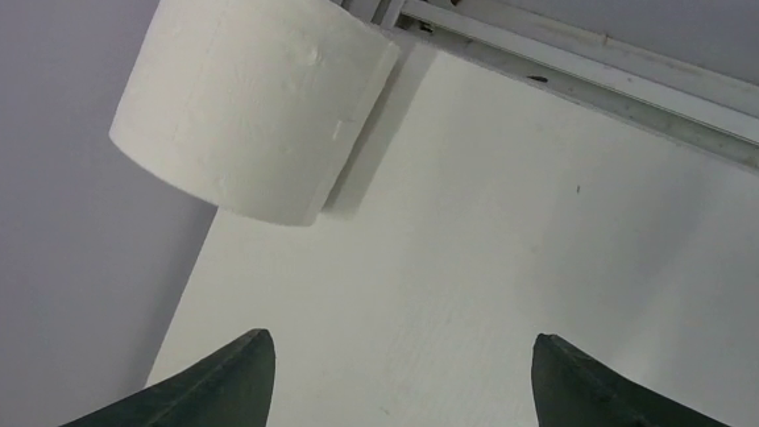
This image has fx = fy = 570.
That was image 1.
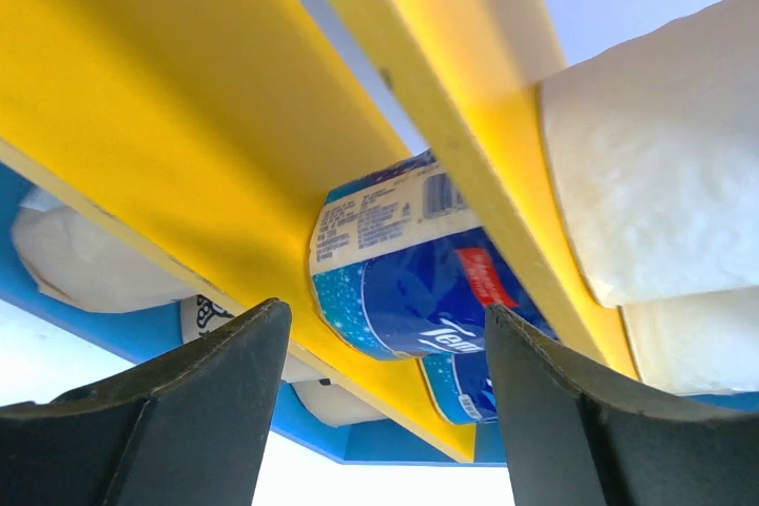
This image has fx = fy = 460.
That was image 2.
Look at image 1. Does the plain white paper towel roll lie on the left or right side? Left
